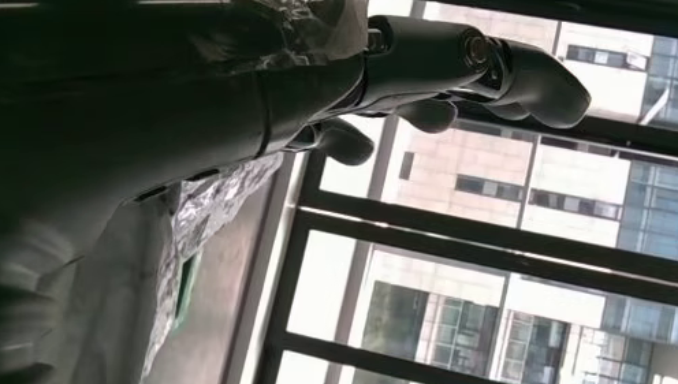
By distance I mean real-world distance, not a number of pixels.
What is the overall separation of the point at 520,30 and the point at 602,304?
1.369 meters

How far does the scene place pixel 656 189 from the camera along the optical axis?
2.525 meters

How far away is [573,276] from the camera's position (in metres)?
2.552

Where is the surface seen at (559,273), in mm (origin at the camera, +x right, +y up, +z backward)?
(1008, -373, -2573)

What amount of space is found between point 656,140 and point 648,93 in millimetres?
225

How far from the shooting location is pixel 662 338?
2.376m

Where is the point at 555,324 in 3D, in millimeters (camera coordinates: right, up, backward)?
(981, -600, -2537)

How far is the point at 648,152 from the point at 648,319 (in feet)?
2.502

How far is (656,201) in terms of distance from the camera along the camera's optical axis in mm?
2515

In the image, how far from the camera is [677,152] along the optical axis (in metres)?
2.510

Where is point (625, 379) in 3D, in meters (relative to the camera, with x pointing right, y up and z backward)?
(1.256, -0.822, -2.391)

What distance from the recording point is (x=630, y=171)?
2.582 m

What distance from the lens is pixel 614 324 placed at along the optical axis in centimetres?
245.5

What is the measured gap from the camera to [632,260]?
97.83 inches

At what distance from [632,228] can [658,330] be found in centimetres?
46.7

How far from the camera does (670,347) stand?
92.82 inches
